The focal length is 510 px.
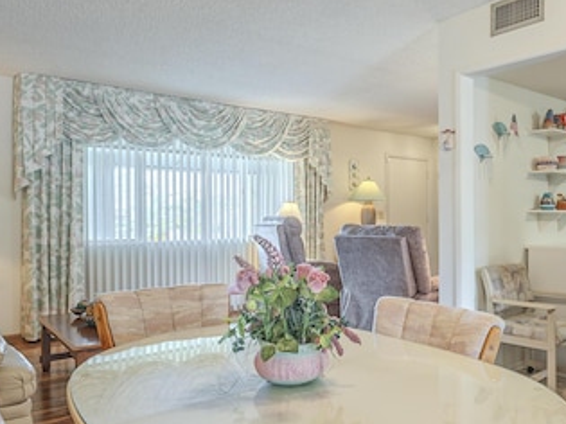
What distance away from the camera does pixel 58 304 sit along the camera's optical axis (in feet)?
16.9

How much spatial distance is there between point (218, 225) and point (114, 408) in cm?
492

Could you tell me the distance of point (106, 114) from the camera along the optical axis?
17.7 ft

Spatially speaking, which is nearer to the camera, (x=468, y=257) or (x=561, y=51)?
(x=561, y=51)

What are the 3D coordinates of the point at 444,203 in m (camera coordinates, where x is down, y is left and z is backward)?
(-0.05, -1.07, -3.17)

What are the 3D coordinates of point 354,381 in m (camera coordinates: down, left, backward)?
(0.44, -0.19, -1.29)

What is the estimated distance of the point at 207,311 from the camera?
7.47 ft

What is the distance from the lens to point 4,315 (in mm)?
5103

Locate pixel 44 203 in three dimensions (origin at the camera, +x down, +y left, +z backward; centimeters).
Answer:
(-7, 212, -515)

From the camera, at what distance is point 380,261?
3.66m

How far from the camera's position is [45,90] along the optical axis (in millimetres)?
5121

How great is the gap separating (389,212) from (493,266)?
420 centimetres

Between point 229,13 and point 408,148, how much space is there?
16.1 feet

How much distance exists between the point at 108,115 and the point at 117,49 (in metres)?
1.34

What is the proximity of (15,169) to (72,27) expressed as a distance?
6.24 ft

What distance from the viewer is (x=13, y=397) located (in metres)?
2.59

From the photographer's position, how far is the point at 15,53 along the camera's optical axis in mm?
4402

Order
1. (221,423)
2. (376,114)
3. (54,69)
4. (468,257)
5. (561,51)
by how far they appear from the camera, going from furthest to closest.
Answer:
(376,114) > (54,69) > (468,257) > (561,51) > (221,423)

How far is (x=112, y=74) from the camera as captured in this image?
4.97 metres

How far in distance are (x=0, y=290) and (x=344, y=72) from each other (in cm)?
367

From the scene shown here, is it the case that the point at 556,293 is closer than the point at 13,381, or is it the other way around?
the point at 13,381

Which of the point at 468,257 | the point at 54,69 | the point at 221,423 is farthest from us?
the point at 54,69
